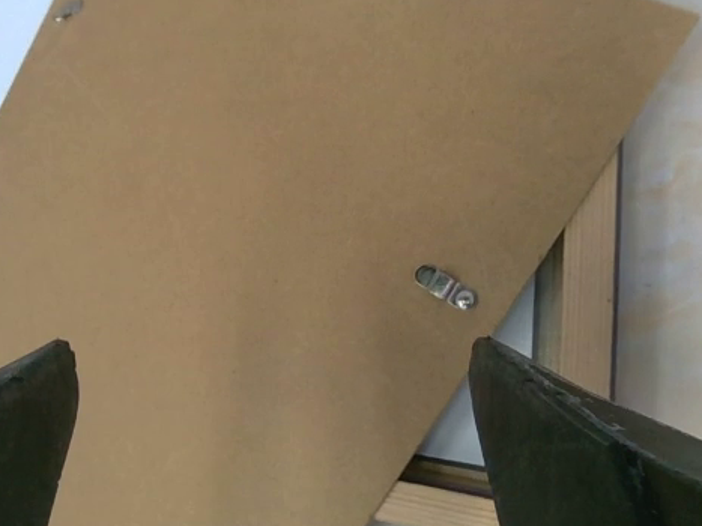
Along the approach axis, how far is the backing board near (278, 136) ahead of the jaws?
A) 32.8 centimetres
B) 13.5 centimetres
C) 21.1 centimetres
Answer: B)
